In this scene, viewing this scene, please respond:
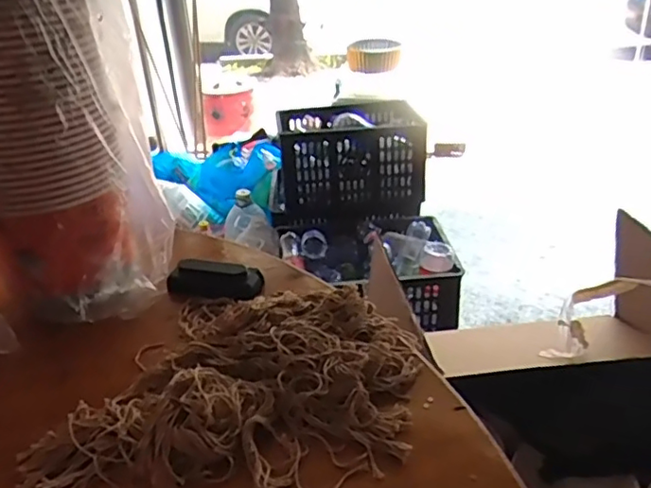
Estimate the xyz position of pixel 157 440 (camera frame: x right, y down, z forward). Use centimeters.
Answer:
(-13.2, 15.5, 48.2)

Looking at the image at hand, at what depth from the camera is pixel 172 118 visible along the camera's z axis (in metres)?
2.749

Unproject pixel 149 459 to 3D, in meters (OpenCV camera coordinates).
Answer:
(-0.136, 0.167, 0.475)

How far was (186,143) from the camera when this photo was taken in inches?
112.23

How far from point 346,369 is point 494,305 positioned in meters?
1.552

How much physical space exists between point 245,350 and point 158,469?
139 mm

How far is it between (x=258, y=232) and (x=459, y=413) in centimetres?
136.8

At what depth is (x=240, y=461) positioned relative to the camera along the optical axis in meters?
0.479

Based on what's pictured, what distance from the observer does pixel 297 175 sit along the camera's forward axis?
5.910ft

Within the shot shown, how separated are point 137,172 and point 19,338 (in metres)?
0.205

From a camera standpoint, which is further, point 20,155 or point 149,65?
point 149,65

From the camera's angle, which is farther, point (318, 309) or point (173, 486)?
point (318, 309)

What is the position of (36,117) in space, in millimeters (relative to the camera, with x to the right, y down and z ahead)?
(-263, -115, 556)

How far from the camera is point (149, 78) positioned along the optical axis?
105.19 inches

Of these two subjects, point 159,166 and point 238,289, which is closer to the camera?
point 238,289

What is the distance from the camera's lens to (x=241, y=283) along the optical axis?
695mm

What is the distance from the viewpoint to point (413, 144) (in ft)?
6.124

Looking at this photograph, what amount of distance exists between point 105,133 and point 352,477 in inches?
15.80

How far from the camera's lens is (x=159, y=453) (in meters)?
0.476

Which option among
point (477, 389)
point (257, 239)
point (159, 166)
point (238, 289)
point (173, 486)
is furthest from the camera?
point (159, 166)

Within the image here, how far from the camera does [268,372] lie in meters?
0.554

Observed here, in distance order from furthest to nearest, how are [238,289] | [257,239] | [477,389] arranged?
[257,239], [477,389], [238,289]

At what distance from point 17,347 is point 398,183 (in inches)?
54.68
